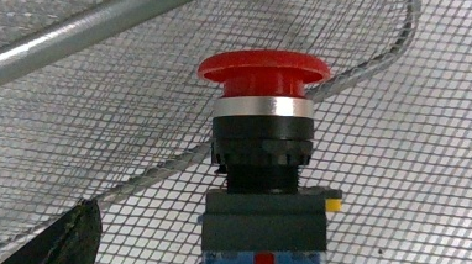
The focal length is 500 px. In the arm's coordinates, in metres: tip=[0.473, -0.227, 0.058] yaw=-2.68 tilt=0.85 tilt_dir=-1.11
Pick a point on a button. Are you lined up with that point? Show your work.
Button: at (260, 220)
Where the gripper would land, going straight down: (281, 219)
Offset right in the picture ~ -0.005 m
Offset up in the picture ~ -0.001 m
Picture right, in the arm's axes = (cos(yaw), sin(yaw)) = (cos(-2.68), sin(-2.68)) = (-0.895, -0.445)
Picture up, in the arm's axes = (-sin(yaw), cos(yaw)) = (0.445, -0.895)
Move = offset right * picture right + offset up * picture up = -0.005 * (-0.895, -0.445) + (-0.001) * (0.445, -0.895) = (0.004, 0.003) m
Target = tip + move = (0.473, -0.227) + (0.004, 0.003) = (0.477, -0.224) m
Length of the move = sqrt(0.004**2 + 0.003**2) = 0.005 m
Lined up (within 0.02 m)? 0.005 < 0.02, so yes
